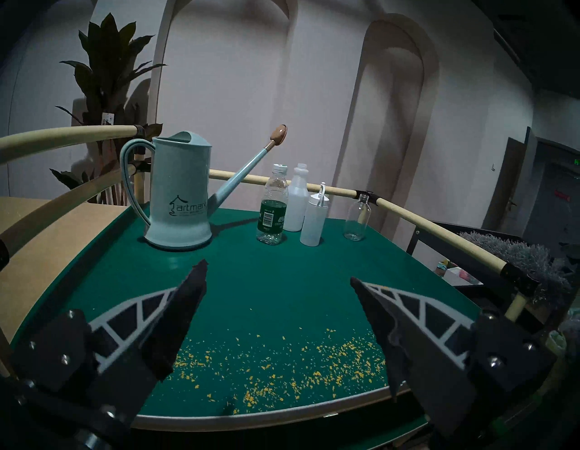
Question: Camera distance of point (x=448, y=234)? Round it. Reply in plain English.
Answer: Point (x=448, y=234) sits 0.5 meters from the camera.

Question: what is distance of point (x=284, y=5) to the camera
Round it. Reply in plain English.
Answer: The z-distance from the camera to point (x=284, y=5) is 1.3 meters.

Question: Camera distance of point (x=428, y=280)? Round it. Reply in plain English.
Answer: The depth of point (x=428, y=280) is 0.5 meters.

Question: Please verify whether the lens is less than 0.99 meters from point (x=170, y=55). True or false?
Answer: false

